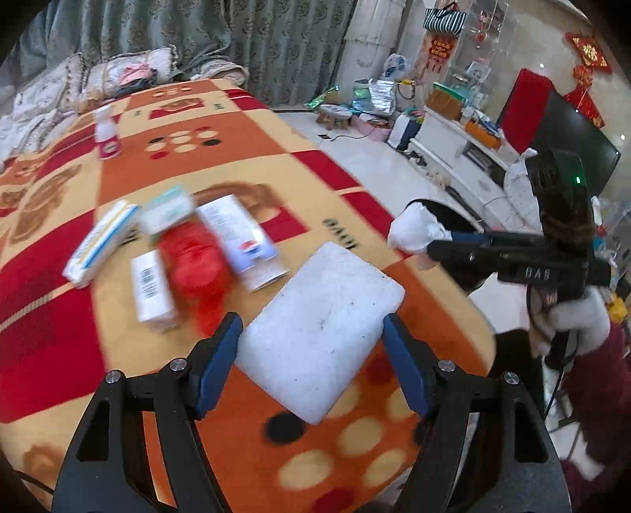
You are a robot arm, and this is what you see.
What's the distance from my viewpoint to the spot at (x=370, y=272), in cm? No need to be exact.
It's about 13 centimeters away.
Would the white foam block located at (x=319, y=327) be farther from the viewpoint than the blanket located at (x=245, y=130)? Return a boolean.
false
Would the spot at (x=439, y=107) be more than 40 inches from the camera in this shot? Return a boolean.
true
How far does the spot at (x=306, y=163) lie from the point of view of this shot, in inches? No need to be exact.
Its depth is about 16 inches.
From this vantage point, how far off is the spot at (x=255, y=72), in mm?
I'd say 1604 millimeters.
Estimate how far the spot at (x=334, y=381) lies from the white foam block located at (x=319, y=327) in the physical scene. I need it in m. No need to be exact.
Somewhere around 0.03 meters.
